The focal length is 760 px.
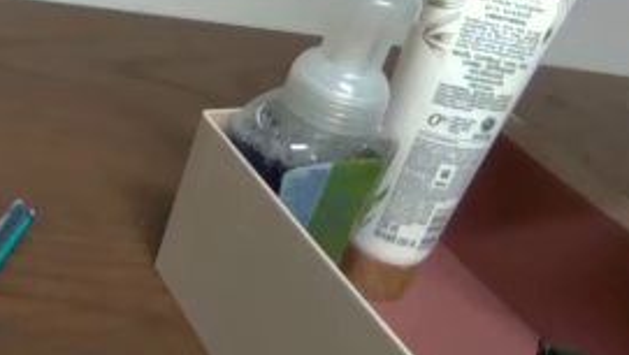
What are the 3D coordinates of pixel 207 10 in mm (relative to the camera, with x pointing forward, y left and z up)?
(646, 93, 145)

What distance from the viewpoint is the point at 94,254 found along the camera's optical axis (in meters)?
0.368

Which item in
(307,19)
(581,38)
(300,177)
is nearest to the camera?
(300,177)

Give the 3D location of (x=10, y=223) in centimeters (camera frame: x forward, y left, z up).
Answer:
(34.4, 14.5, -2.3)

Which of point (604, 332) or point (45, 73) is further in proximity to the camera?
point (45, 73)

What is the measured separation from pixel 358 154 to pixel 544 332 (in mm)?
160

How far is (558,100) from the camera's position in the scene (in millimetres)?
762

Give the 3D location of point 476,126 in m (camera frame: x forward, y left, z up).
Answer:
(0.351, -0.068, 0.023)

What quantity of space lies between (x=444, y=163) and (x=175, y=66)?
0.900ft

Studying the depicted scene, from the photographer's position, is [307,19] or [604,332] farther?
[307,19]

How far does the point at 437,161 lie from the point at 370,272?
2.82 inches

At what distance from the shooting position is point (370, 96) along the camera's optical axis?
0.321 metres

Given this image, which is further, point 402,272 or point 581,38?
point 581,38

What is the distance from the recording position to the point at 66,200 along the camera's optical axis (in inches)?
15.50

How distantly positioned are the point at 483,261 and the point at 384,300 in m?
0.076

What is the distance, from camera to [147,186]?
429mm

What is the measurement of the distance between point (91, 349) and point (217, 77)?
293 millimetres

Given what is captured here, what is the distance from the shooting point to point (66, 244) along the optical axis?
0.365m

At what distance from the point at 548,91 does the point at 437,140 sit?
1.480 feet

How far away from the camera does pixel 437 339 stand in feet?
1.345

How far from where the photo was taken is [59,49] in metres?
0.527

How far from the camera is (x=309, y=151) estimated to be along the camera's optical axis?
1.055ft

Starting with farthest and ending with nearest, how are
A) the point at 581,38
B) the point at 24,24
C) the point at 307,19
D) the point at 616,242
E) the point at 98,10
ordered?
the point at 581,38, the point at 307,19, the point at 98,10, the point at 24,24, the point at 616,242
